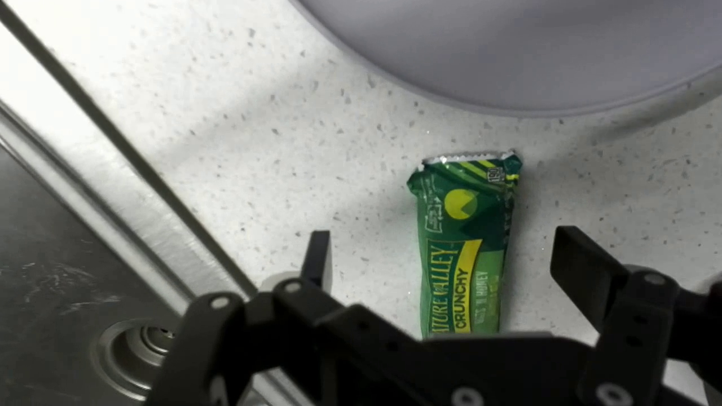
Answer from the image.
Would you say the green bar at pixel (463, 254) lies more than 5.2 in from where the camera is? Yes
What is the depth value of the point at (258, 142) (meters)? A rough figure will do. 0.19 m
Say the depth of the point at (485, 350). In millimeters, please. 90 mm
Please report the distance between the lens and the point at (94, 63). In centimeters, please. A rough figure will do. 17 cm
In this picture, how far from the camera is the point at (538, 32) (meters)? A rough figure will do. 0.17 m
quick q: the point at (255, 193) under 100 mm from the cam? No
